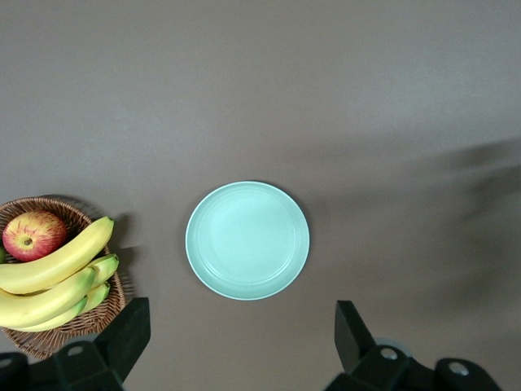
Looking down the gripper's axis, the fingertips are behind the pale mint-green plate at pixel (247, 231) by fourteen inches.
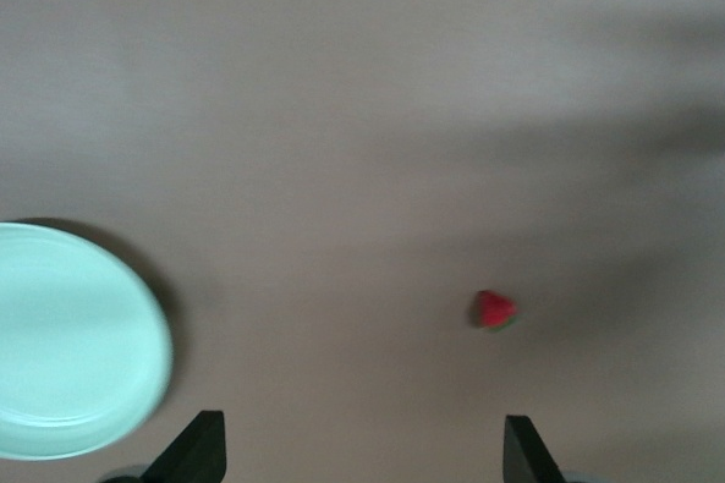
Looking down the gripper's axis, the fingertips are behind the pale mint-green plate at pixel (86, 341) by nine inches.
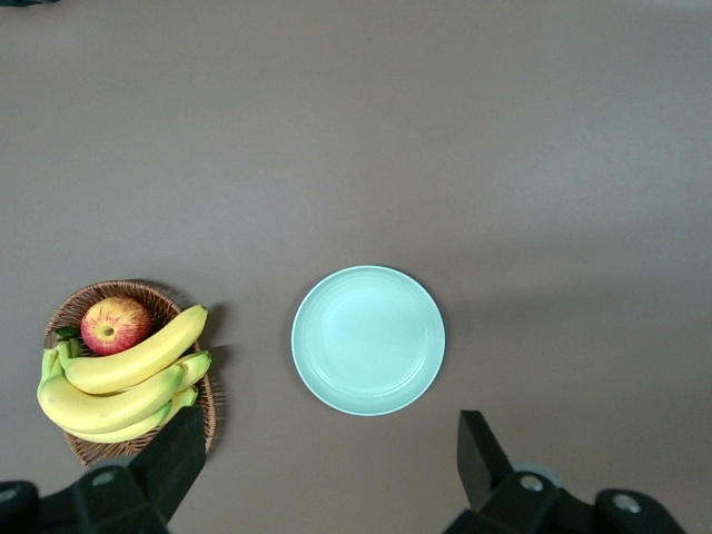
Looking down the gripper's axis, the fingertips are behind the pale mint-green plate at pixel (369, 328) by sixteen inches.
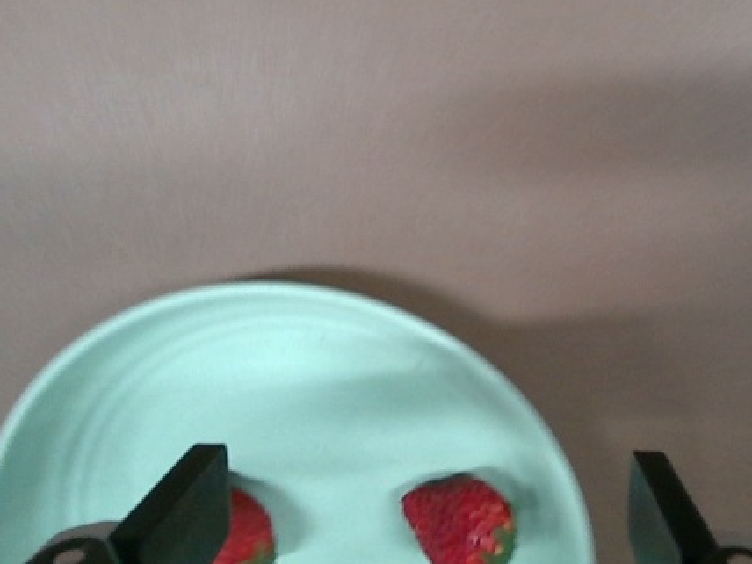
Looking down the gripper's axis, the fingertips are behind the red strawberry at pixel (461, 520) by two inches.
